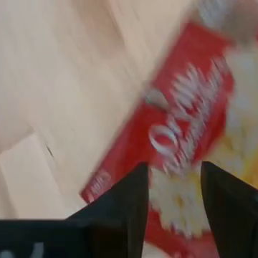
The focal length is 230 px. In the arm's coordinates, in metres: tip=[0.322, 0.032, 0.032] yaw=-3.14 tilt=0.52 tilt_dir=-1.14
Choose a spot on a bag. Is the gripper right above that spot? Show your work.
Bag: pixel (228, 136)
Going straight down, the gripper lands at: (183, 168)
Gap right in the picture ≈ 0.026 m
Gap up in the picture ≈ 0.018 m
Picture right, in the arm's axes = (cos(yaw), sin(yaw)) = (cos(-3.14), sin(-3.14)) = (-1.000, -0.002)
Picture up, in the arm's axes = (-sin(yaw), cos(yaw)) = (0.002, -1.000)
Move = gap right × picture right + gap up × picture up = 0.026 × (-1.000, -0.002) + 0.018 × (0.002, -1.000) = (-0.026, -0.018) m
New position = tip + move = (0.322, 0.032) + (-0.026, -0.018) = (0.296, 0.014) m
Length of the move = √((-0.026)² + (-0.018)²) = 0.032 m
Lined up (within 0.02 m)? 0.032 ≥ 0.02, so no
